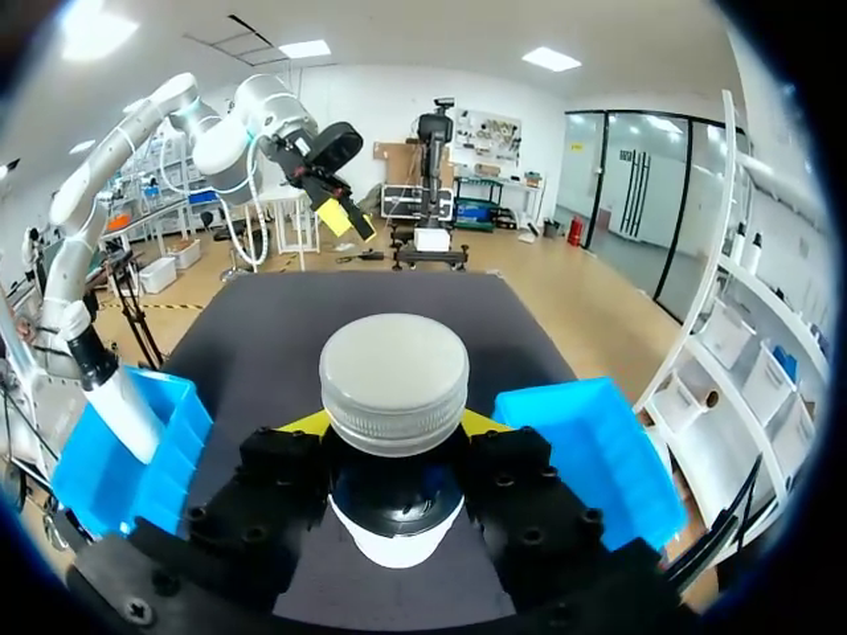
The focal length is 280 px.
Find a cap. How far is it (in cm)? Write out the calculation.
Position in the image: (395, 377)
Edges: (322, 385), (467, 385)
Size in the image = 467 - 322 = 145 px
Real size: about 4.1 cm
Depth = focal length * real size / size in the image = 280 * 4.1 / 145 = 7.9 cm
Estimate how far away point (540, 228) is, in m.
4.022
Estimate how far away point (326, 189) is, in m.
0.300
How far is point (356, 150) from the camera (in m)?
0.351
